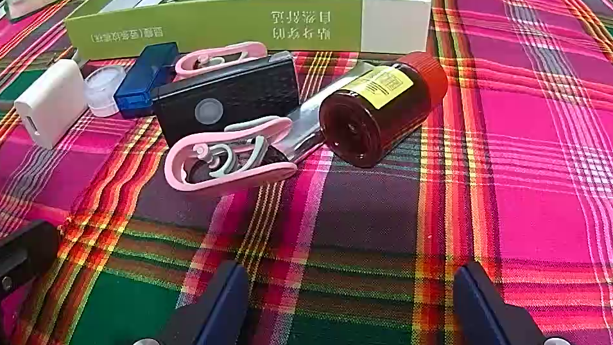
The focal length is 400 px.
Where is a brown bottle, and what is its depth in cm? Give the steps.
Pixel: (366, 117)
Edge pixels: (359, 77), (408, 133)
Span in pixels = sqrt((408 - 359)^2 + (133 - 77)^2) = 74 px
True span ≈ 2.8 cm
Depth = focal length * true span / span in pixels = 400 * 2.8 / 74 = 15.1 cm
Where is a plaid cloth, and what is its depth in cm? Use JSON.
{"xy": [569, 166], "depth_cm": 15.9}
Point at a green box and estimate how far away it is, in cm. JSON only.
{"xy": [345, 9], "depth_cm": 19.9}
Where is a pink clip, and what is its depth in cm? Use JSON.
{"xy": [198, 61], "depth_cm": 19.5}
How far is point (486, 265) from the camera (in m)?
0.126
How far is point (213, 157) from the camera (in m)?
0.137
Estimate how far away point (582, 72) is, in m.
0.214
